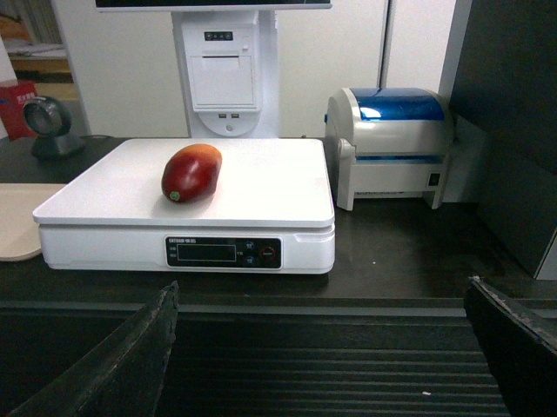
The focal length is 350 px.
* **the spot at pixel column 104, row 177 z distance from camera:** 49.1 cm
* **camera range to the spot at pixel column 333, row 268:** 45.4 cm
* **sensor-to-spot at pixel column 120, row 178 distance:** 48.7 cm
* **Distance (the spot at pixel column 486, row 23, the spot at pixel column 120, row 178):** 51.8 cm
